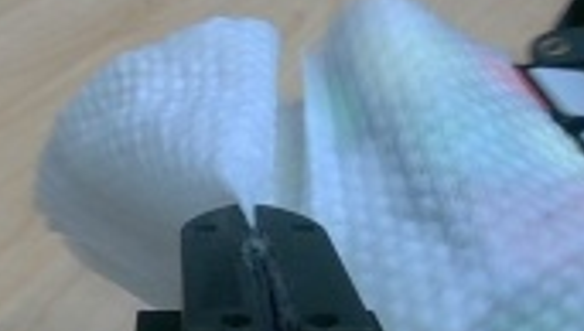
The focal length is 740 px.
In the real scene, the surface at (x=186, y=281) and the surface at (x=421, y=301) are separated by 3.4 centimeters, point to point.
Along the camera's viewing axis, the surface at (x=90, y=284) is 24.8 centimeters out.
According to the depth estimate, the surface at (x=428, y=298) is 10.3 centimeters from the camera.
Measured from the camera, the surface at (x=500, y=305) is 10.1 centimeters away.
